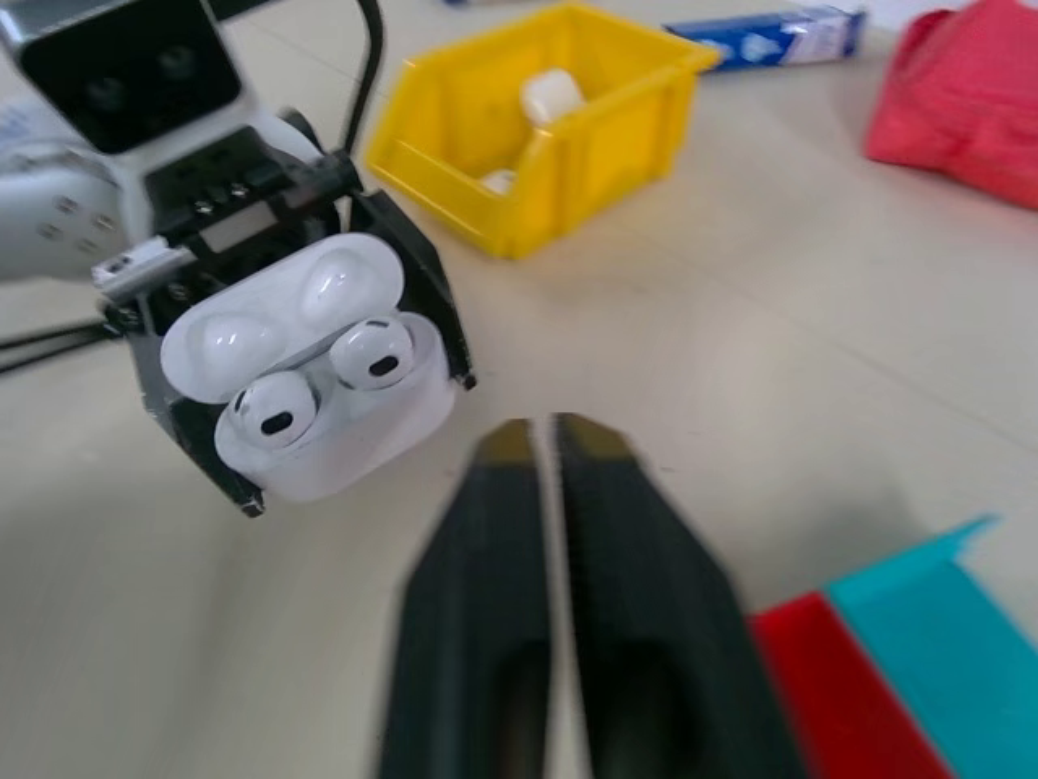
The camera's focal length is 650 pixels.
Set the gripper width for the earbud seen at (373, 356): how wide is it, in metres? 0.018 metres or so.
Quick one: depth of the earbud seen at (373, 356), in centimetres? 14.5 centimetres, roughly.
